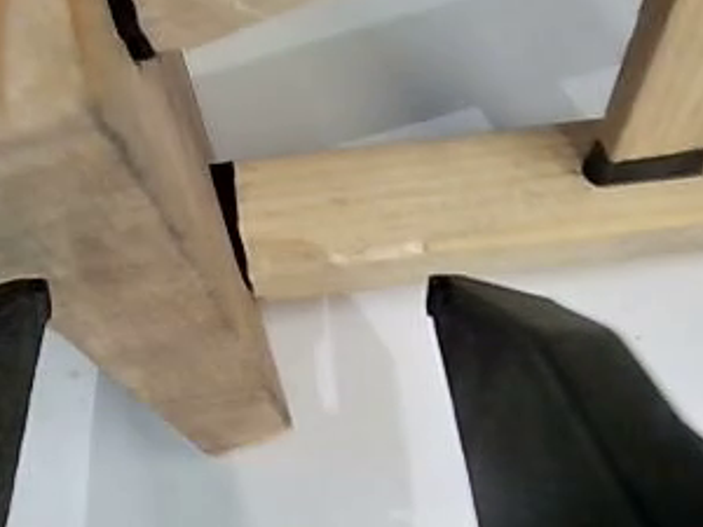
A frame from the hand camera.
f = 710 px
[request] I need to know: is point (551, 144) over 50 centimetres from the camera?
[reply] no
[request] Of point (399, 237) and point (401, 122), which has the smaller depth?
[reply] point (399, 237)
[request] Please compute the straight-line distance between point (401, 122) and point (399, 237). Roughly is fine. Write numbers in words.
[reply] six centimetres
